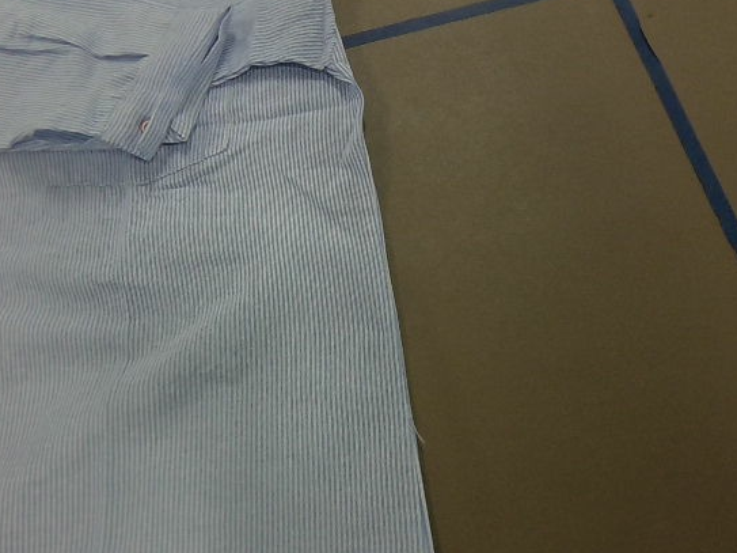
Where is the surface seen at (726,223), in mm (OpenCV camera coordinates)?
(191, -28, 332)

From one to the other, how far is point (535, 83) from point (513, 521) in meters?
0.248

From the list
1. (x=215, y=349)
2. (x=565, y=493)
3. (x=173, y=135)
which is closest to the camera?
(x=565, y=493)

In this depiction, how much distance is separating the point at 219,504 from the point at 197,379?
0.207 ft

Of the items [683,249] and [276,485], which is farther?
[683,249]

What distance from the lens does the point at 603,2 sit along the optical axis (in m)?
0.395

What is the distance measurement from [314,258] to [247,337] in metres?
0.056

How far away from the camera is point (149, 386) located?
12.67 inches

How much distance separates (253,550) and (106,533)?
0.240 ft

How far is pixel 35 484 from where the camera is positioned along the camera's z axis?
1.021 ft

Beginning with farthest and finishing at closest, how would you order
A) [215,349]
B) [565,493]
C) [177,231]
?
[177,231], [215,349], [565,493]

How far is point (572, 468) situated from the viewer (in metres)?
0.293

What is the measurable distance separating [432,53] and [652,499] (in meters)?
0.279

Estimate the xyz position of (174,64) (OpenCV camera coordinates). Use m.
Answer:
(-0.122, -0.133, 0.400)

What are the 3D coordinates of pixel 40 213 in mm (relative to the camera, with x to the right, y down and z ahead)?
(-193, -37, 372)

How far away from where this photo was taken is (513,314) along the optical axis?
0.325 meters

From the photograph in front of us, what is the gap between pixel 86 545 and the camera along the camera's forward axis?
30.0 centimetres

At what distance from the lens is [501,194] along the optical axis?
35.1cm

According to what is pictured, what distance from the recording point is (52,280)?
0.353m

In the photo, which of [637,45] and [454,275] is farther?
[637,45]

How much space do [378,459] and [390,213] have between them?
13.4 centimetres

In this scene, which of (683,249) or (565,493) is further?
(683,249)

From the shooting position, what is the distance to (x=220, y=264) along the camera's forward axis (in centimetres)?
34.9
